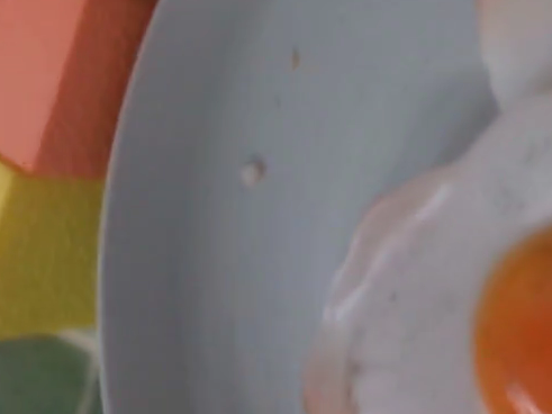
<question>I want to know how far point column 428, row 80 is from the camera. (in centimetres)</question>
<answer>Roughly 17.3 centimetres.</answer>
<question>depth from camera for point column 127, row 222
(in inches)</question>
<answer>Estimated at 7.9 inches.</answer>
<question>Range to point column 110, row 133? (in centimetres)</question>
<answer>Depth: 20.3 centimetres.</answer>
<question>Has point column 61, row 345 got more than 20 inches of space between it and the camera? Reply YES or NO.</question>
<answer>NO.</answer>
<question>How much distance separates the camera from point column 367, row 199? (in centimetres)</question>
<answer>It's roughly 18.2 centimetres from the lens.</answer>
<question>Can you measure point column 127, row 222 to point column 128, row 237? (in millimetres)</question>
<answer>Looks like 3 millimetres.</answer>
